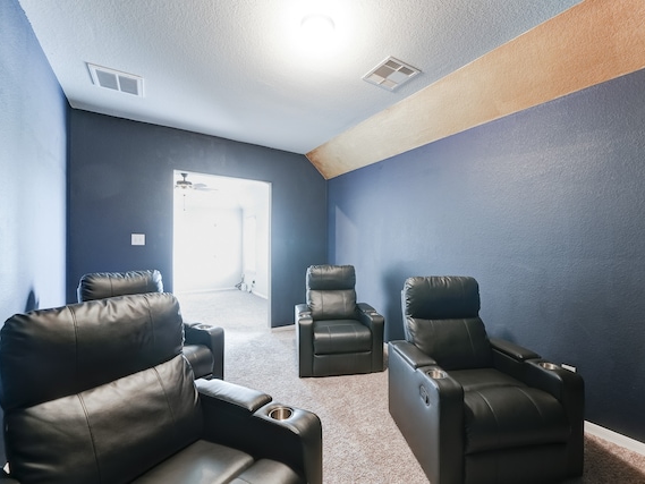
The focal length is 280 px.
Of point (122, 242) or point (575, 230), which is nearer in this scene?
point (575, 230)

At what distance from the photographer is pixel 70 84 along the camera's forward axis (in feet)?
8.69

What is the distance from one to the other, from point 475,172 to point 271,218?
9.35 ft

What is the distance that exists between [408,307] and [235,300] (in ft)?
17.1

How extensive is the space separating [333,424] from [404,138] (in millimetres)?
2896

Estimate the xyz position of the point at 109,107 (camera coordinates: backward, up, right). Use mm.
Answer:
(-3105, 1427, -2240)

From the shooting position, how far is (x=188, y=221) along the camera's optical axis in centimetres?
769

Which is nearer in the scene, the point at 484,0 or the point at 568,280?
the point at 484,0

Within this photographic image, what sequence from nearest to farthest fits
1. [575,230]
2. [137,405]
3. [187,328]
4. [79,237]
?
[137,405] → [575,230] → [187,328] → [79,237]

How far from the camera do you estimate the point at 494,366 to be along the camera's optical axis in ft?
6.49

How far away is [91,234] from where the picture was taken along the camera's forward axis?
10.7 ft

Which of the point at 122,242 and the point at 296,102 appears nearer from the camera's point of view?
the point at 296,102

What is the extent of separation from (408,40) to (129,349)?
2403mm

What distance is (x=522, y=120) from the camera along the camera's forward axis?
223cm

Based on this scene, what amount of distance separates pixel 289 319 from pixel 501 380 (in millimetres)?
3196

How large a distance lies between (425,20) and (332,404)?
2.84 m

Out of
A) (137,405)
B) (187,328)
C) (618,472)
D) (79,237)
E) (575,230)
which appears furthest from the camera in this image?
(79,237)

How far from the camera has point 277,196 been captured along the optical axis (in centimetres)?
436

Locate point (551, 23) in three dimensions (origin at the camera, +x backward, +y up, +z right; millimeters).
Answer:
(-1656, 1355, 1425)

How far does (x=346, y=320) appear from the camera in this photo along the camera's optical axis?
3.23m

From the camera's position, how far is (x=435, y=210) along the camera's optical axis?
2.97 m

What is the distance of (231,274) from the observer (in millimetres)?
8164

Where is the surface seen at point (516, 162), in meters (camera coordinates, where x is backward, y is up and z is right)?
(-2.28, 0.67, 1.65)
